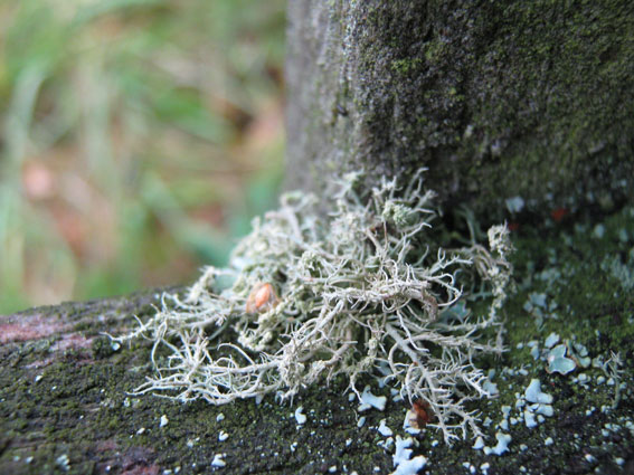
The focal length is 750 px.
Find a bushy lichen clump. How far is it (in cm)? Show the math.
Position in the image: (337, 307)
Edges: (119, 338), (508, 281)
Size in pixels = √((508 - 119)² + (338 - 281)²) = 393 px
Physical size ≈ 6.0 cm
Depth = focal length × physical size / size in pixels = 750 × 6.0 / 393 = 11.5 cm
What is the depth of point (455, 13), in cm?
10.7
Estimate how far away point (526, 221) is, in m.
0.127
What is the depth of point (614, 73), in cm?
11.1
